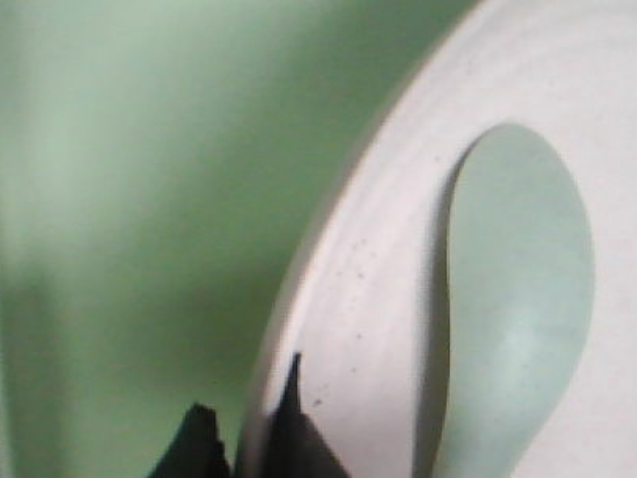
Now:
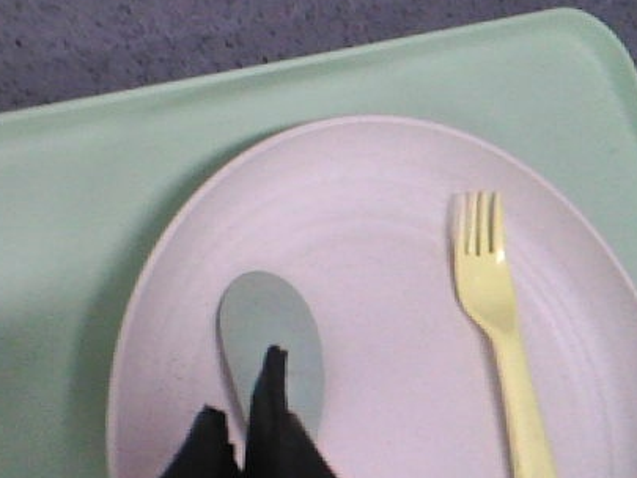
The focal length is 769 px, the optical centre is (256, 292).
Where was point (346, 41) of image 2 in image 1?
out of view
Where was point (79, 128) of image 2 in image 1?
out of view
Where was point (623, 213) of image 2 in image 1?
out of view
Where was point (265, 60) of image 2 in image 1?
out of view
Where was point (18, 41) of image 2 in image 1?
out of view
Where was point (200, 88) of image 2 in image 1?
out of view
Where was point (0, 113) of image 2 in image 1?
out of view
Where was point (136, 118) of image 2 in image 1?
out of view
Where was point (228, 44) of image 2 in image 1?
out of view
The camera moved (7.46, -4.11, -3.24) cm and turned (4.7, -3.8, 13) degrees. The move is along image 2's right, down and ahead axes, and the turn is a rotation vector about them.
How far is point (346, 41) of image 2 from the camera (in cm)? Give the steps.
Match in image 1: out of view, so can't triangulate
Depth ≈ 31.6 cm
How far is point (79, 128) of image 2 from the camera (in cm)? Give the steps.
Match in image 1: out of view, so can't triangulate
Depth ≈ 25.6 cm
